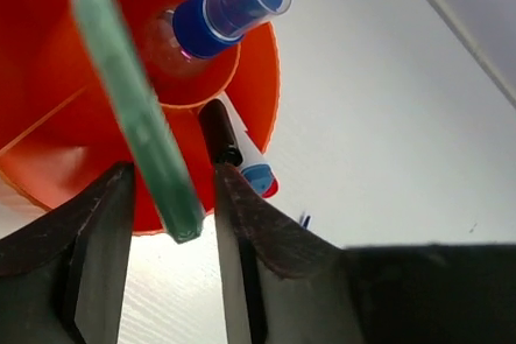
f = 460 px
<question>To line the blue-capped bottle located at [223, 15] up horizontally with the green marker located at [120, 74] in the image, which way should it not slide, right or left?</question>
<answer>right</answer>
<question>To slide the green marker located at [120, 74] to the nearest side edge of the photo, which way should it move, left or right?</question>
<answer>left</answer>
